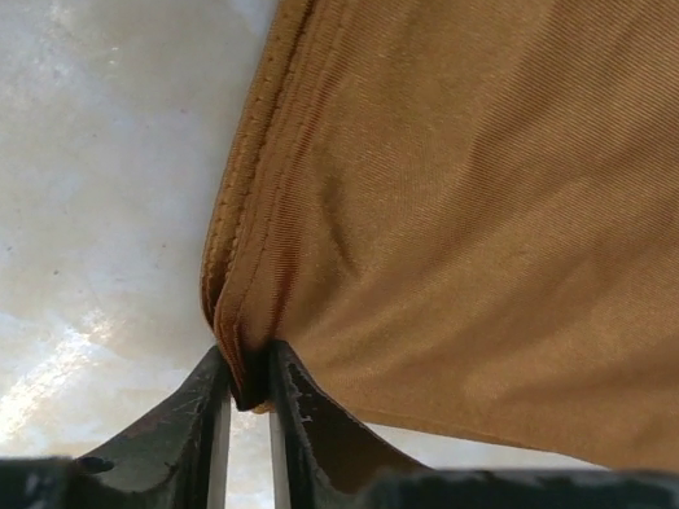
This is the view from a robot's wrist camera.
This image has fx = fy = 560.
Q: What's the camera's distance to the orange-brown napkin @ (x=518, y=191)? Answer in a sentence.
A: The orange-brown napkin @ (x=518, y=191) has a depth from the camera of 5.3 inches.
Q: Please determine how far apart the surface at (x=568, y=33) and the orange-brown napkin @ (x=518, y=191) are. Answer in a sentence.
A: The orange-brown napkin @ (x=518, y=191) lies at a distance from the surface at (x=568, y=33) of about 1.3 inches.
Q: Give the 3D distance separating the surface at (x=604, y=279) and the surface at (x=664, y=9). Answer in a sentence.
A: The surface at (x=604, y=279) and the surface at (x=664, y=9) are 2.6 inches apart.
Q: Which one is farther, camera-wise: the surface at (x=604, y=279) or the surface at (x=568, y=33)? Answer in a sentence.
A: Of the surface at (x=604, y=279) and the surface at (x=568, y=33), the one sitting further away is the surface at (x=604, y=279).
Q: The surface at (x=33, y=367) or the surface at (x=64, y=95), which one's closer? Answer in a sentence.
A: Of the surface at (x=64, y=95) and the surface at (x=33, y=367), the shallower in depth is the surface at (x=64, y=95).
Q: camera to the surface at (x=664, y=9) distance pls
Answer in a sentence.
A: The surface at (x=664, y=9) lies at roughly 4.7 inches from the camera.
